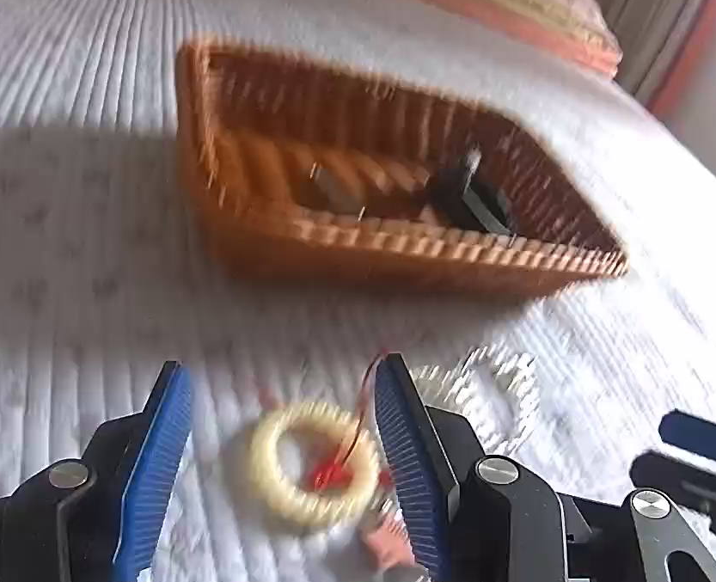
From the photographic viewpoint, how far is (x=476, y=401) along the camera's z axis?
26.6 cm

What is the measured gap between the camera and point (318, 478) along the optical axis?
200 mm

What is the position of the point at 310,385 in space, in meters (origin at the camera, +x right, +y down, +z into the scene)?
(-0.020, 0.042, 0.232)

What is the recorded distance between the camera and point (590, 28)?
52.43 inches

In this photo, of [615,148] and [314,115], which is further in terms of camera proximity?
[615,148]

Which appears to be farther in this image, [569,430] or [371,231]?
[569,430]

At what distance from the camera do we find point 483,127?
0.413 m

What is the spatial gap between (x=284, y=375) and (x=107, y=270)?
0.317 feet

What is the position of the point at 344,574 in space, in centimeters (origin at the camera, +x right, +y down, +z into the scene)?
(-0.2, 10.6, 17.7)

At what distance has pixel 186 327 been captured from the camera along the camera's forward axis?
0.743ft

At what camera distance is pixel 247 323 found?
0.242 m

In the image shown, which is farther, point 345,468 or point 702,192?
point 702,192

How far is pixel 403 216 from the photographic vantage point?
0.313 meters

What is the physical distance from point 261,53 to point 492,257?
0.649 feet

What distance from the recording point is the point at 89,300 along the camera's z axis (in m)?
0.212

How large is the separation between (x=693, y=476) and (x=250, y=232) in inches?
8.19

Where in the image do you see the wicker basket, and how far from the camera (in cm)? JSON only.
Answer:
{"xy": [253, 156], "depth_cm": 31.7}

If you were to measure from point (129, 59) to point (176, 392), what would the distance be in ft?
1.233

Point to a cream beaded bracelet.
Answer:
(309, 478)
